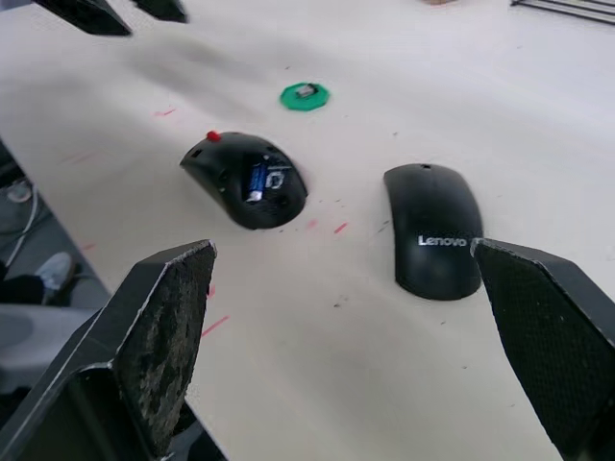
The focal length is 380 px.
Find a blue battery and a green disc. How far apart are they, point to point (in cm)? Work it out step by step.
Blue battery: pixel (259, 170), depth ≈ 25.6 cm
Green disc: pixel (312, 98), depth ≈ 36.6 cm
Difference across the image ≈ 9.5 cm
Depth difference = 36.6 - 25.6 = 11.0 cm
Straight-line distance = √(difference across the image² + depth difference²) = √(9.5² + 11.0²) = 14.5 cm
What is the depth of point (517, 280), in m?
0.081
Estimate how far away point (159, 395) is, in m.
0.066
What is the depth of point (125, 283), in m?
0.068
